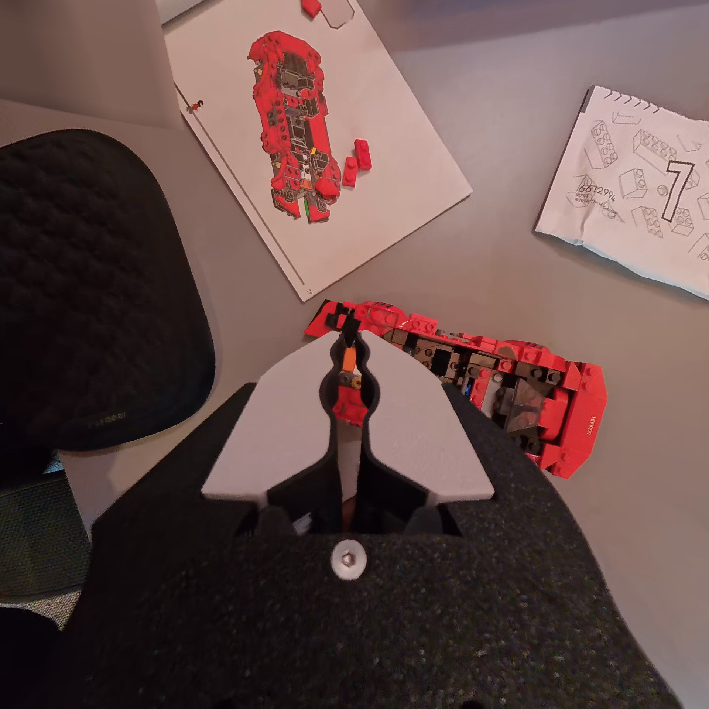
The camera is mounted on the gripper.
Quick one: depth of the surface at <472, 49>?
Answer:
It's roughly 18.2 cm from the lens.
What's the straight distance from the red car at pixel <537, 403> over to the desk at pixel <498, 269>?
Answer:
Straight line: 8.6 cm.
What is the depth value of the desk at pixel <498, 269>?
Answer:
Close to 18.9 cm.
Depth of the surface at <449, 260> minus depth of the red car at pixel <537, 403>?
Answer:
The surface at <449, 260> sits 2.8 cm further back.
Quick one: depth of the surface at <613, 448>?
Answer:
19.4 cm from the camera.
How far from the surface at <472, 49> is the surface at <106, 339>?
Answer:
Straight line: 28.0 cm.
